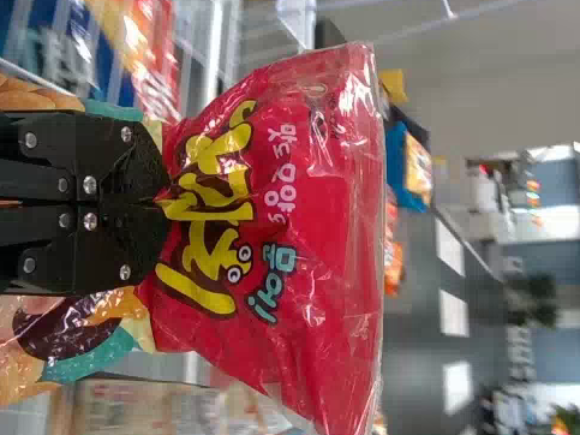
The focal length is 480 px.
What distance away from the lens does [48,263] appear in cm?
13.1

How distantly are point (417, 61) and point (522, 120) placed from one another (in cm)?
54.1

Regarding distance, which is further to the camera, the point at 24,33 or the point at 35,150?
the point at 24,33

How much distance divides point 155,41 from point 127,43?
28mm

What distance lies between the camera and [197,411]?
27.8cm

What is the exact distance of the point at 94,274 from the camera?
14.7cm

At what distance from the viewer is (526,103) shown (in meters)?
1.712

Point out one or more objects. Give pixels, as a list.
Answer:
- red bag [302,263]

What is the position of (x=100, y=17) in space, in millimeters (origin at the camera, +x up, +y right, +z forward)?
(160, -151, 383)

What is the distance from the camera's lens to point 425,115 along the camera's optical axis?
1865mm

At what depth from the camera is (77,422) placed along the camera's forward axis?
0.952 feet

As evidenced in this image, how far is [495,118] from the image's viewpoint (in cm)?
183.8

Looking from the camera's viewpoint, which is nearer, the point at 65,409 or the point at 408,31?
the point at 65,409

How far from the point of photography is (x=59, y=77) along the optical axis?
37.1 cm

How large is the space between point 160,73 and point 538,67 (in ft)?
4.903

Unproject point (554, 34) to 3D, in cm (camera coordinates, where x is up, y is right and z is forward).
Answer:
(59.1, 84.8, 142.6)

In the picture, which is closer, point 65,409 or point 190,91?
point 65,409

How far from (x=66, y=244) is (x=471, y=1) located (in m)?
1.741
